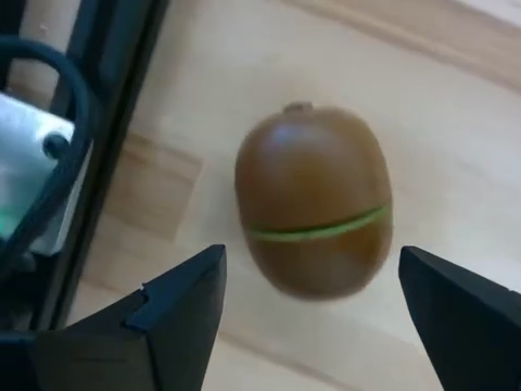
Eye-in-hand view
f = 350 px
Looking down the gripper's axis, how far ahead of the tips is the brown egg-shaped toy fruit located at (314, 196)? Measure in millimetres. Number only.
19
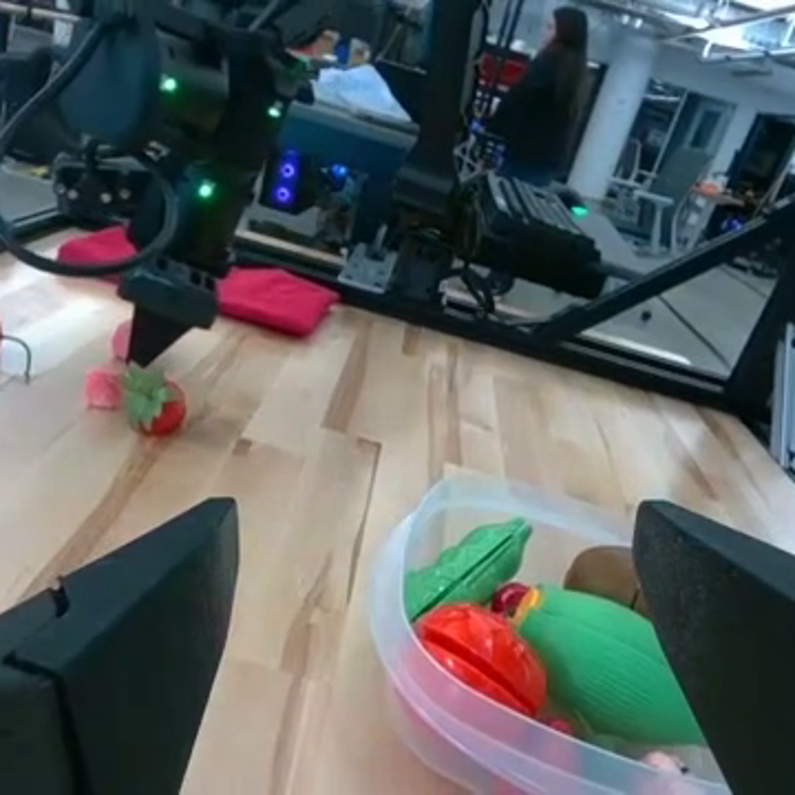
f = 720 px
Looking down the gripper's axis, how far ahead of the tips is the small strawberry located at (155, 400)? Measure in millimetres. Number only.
325
